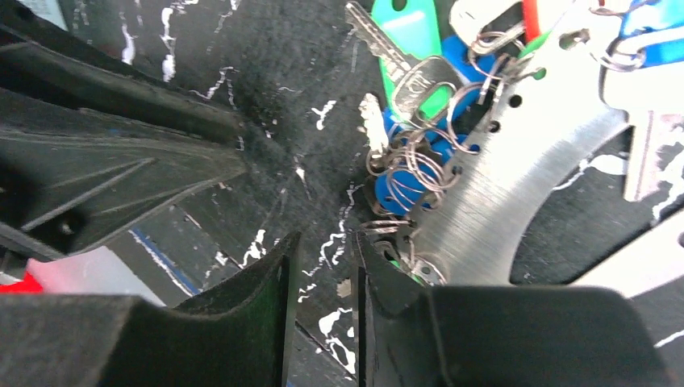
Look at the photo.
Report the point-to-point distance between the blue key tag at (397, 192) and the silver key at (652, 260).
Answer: 9 cm
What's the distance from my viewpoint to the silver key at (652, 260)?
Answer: 12 cm
